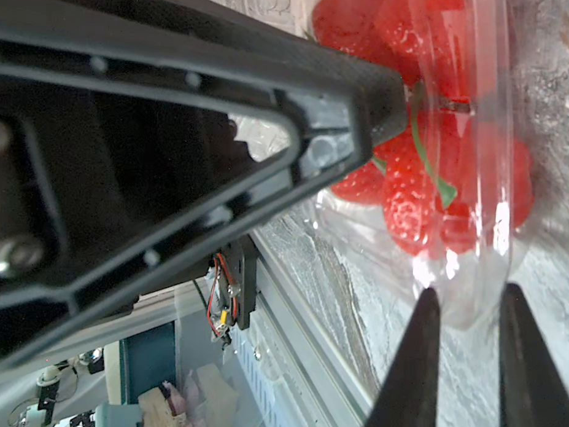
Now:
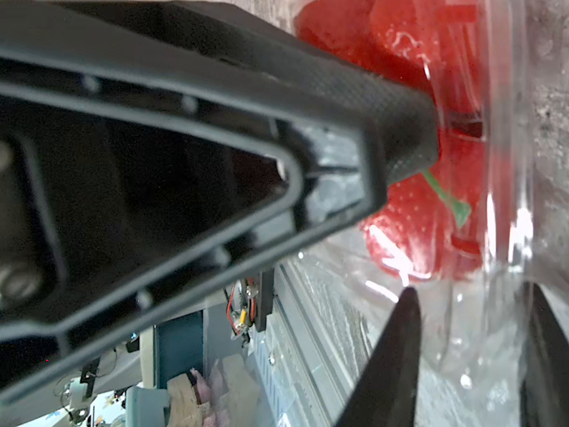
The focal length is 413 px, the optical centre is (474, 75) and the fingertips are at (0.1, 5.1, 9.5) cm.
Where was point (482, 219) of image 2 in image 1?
[472, 188]
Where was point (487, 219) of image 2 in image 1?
[477, 187]
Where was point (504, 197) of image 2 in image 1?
[491, 167]
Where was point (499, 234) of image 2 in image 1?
[487, 199]
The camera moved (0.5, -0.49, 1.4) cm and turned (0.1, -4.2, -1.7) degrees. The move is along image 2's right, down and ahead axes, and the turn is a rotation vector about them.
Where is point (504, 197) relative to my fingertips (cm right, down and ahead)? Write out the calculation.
Match in image 1: (491, 167)
Lens distortion: small
Without the rotation = (491, 167) rotated by (-0.1, 4.2, 1.7) degrees = (519, 169)
Disparity in y = 169 - 197 = -28 px
Pixels from centre = 169 - 75 = 94 px
Depth = (focal length * move down - pixels from centre * move ahead) / disparity = (413 * (-0.49) - 94 * 1.4) / (-28) = (-202.37 - 131.6) / (-28) = -333.97 / (-28) = 11.9 cm
Right of the camera ≈ 0.9 cm
Down from the camera ≈ 3.3 cm
Offset = (right, down, depth) - fingertips = (0.9, 3.3, 11.9) - (0.1, 5.1, 9.5) = (0.8, -1.8, 2.4) cm
Between the fingers? no
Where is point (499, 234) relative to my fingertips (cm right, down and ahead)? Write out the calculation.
Match in image 1: (487, 199)
Lens distortion: small
Without the rotation = (487, 199) rotated by (-0.1, 4.2, 1.7) degrees = (514, 201)
Disparity in y = 201 - 234 = -33 px
Pixels from centre = 201 - 75 = 126 px
Depth = (focal length * move down - pixels from centre * move ahead) / disparity = (413 * (-0.49) - 126 * 1.4) / (-33) = (-202.37 - 176.4) / (-33) = -378.77 / (-33) = 11.5 cm
Right of the camera ≈ 0.7 cm
Down from the camera ≈ 4.1 cm
Offset = (right, down, depth) - fingertips = (0.7, 4.1, 11.5) - (0.1, 5.1, 9.5) = (0.6, -1.0, 2.0) cm
Between the fingers? no
